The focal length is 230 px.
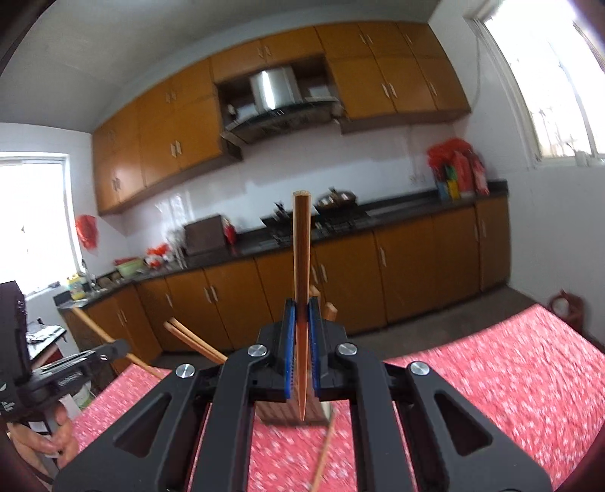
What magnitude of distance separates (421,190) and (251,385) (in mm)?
2054

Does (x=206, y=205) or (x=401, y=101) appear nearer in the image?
(x=401, y=101)

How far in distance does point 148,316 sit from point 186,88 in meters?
1.89

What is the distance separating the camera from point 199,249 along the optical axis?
1.92 meters

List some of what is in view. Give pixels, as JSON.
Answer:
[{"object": "red jug", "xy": [567, 307]}]

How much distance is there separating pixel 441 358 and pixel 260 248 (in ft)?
3.97

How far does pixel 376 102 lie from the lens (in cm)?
134.2

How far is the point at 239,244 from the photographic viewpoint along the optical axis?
1.79 metres

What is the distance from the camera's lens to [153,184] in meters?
1.59

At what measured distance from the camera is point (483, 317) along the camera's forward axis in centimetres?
114.7

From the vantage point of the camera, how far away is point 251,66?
134.0 centimetres

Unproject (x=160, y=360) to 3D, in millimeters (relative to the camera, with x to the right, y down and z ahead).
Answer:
(-1188, 967, 1524)

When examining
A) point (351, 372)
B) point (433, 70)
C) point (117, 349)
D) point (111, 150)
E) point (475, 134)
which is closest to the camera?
point (351, 372)

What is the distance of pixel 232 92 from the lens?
5.228 feet

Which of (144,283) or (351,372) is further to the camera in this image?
(144,283)

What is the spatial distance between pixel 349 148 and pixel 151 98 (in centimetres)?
181.2

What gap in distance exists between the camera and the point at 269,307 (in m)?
1.46

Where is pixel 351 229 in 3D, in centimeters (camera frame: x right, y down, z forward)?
(29.1, -9.8, 135.6)
